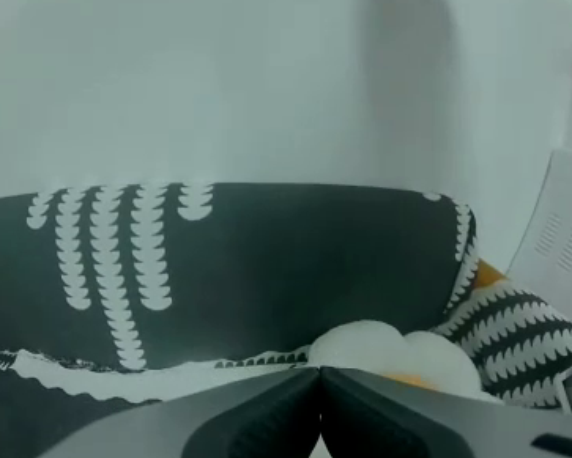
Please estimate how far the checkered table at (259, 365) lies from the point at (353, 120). I don't see a checkered table.
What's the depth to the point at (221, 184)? ~36.1 cm
